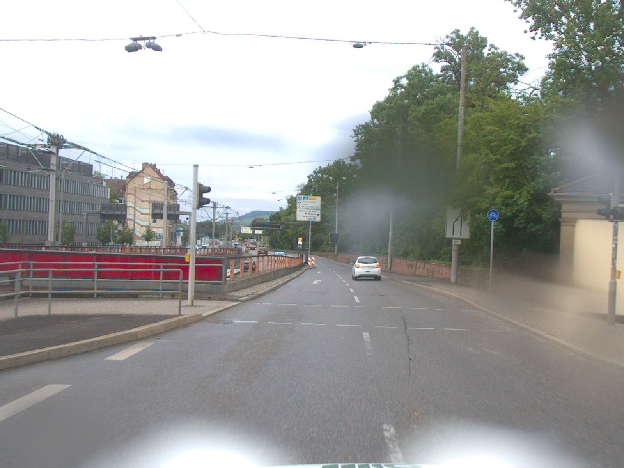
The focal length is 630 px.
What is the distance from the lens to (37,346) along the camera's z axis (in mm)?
8822

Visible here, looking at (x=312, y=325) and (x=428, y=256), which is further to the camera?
(x=428, y=256)

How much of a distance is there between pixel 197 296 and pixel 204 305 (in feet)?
6.92

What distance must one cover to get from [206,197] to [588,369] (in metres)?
9.86

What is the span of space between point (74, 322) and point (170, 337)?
3.12 meters

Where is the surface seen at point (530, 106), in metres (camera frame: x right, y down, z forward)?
(12.30, -6.84, 34.98)

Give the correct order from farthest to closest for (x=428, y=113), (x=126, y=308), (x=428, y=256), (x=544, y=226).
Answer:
(x=428, y=113), (x=428, y=256), (x=544, y=226), (x=126, y=308)

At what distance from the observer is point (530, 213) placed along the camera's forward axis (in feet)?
92.8

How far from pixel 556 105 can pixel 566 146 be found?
294 inches

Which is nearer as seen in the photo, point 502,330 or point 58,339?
point 58,339

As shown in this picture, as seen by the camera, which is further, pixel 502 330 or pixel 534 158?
pixel 534 158

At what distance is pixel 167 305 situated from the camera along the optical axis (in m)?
17.0

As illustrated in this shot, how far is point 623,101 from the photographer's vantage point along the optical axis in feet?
123

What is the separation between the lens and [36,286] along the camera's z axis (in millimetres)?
17508

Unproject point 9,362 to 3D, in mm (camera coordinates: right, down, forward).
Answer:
(-3494, 1419, 7437)

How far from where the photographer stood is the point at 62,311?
15200 mm

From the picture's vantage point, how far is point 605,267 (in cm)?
2210

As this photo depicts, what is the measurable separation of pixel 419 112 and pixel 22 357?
55935 millimetres

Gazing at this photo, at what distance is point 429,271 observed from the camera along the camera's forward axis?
46.0 metres

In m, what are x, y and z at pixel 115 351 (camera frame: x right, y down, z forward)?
(-2.70, 1.54, 8.81)

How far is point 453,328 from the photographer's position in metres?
12.9

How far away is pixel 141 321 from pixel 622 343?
28.6 feet

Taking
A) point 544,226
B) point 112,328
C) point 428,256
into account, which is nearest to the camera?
point 112,328
